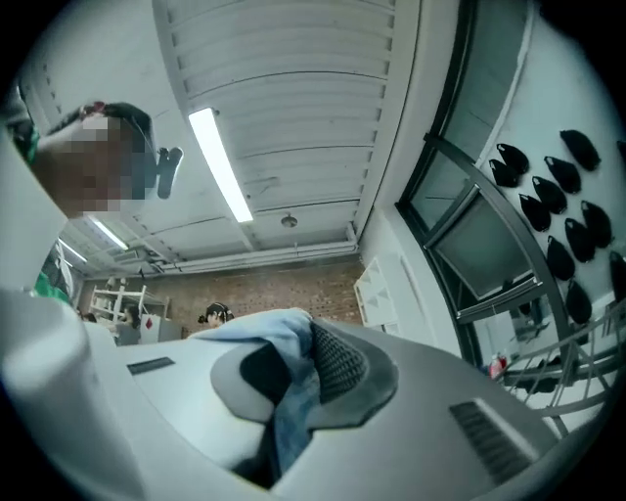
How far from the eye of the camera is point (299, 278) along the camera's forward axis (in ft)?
8.435

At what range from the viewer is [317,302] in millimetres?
2319

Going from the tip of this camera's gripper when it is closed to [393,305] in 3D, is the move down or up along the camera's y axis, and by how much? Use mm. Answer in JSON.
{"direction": "down", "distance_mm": 497}

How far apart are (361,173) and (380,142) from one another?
48.2cm

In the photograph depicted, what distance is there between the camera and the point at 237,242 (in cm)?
257.9

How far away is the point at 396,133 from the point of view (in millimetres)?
1140

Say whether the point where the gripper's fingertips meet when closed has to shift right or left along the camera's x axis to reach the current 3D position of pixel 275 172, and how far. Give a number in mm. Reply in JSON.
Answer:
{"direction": "left", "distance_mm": 388}

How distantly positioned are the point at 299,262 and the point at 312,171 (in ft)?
5.363

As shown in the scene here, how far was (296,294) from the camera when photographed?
241.6cm

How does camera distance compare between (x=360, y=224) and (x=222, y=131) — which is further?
(x=360, y=224)

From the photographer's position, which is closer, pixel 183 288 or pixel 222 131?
pixel 222 131

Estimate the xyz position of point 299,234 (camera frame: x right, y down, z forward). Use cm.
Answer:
(-16.3, -17.9, 269.0)

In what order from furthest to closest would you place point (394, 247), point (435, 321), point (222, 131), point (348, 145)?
point (394, 247), point (348, 145), point (222, 131), point (435, 321)

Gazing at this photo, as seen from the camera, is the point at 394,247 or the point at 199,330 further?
the point at 199,330

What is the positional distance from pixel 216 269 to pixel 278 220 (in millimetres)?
1567

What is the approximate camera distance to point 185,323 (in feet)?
6.925

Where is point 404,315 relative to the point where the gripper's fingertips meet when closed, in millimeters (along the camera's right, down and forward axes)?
(852, 578, 988)

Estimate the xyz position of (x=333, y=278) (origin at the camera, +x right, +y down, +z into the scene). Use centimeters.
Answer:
(42.9, 60.4, 254.1)

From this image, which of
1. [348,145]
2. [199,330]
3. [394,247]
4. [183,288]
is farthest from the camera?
[183,288]

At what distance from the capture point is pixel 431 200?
54.49 inches

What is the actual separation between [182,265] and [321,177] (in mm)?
2943

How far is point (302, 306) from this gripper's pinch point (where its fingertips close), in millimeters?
2397

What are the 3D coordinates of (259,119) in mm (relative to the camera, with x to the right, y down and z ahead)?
(-463, -1178, 1117)

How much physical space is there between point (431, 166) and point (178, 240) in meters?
4.056

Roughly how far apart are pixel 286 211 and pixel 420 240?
1.834m

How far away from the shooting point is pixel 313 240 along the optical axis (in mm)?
2830

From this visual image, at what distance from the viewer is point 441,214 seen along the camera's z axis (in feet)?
4.220
